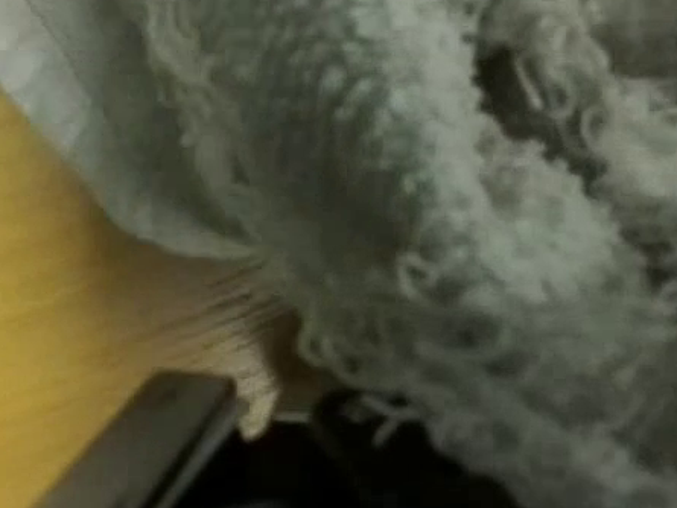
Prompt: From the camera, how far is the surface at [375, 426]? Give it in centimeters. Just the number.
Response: 11.8

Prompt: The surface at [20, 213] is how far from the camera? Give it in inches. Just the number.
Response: 8.7

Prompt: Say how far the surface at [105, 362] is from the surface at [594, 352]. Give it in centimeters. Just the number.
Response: 14.2

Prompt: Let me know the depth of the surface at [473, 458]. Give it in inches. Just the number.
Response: 4.4

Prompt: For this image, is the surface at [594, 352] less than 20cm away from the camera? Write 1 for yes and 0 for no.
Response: 1

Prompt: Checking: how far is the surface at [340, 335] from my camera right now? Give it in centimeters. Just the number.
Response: 12.5

